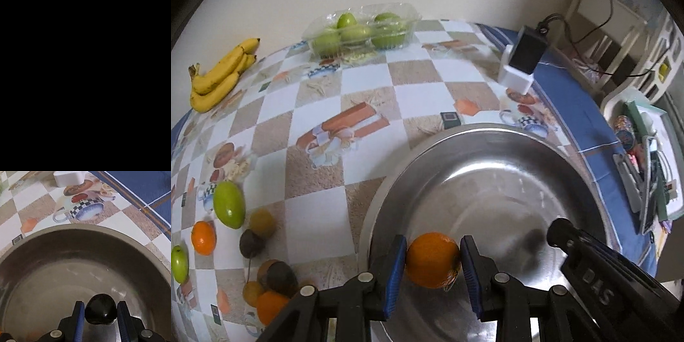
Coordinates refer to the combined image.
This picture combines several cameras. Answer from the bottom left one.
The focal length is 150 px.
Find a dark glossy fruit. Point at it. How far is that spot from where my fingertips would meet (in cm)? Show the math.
Where the fingertips would meet: pixel (100, 308), depth ≈ 12.9 cm
Dark glossy fruit: pixel (101, 311), depth ≈ 11.8 cm
Forward = object depth - fingertip depth = 11.8 - 12.9 = -1.1 cm
Right of the fingertips ≈ 0.1 cm
Down from the fingertips ≈ -0.1 cm
Total distance = √(forward² + right² + down²) = √((-1.1)² + 0.1² + (-0.1)²) = 1.1 cm
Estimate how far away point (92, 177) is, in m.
0.23
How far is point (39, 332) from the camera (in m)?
0.15
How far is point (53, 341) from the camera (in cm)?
7.0
